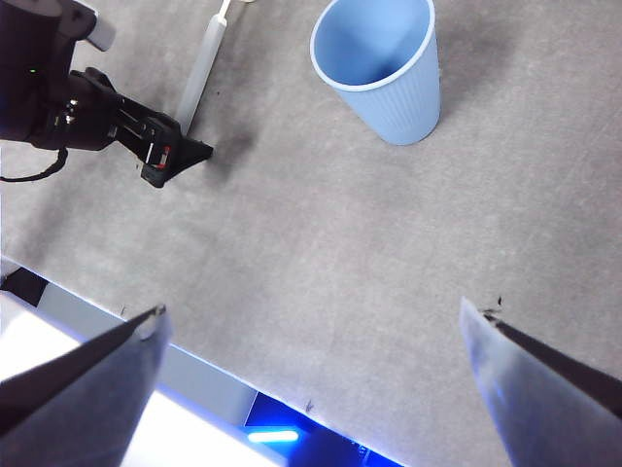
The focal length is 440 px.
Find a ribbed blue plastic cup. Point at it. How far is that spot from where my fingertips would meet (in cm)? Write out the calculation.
Where the fingertips would meet: at (318, 316), depth ≈ 13.4 cm
Ribbed blue plastic cup: at (372, 46), depth ≈ 34.0 cm
Ahead = object depth − fingertip depth = 34.0 − 13.4 = 20.6 cm
Right of the fingertips ≈ 4.2 cm
Down from the fingertips ≈ -17.0 cm
Distance = √(ahead² + right² + down²) = √(20.6² + 4.2² + (-17.0)²) = 27.0 cm
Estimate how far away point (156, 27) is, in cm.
53.8
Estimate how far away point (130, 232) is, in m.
0.464
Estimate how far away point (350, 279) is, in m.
0.357
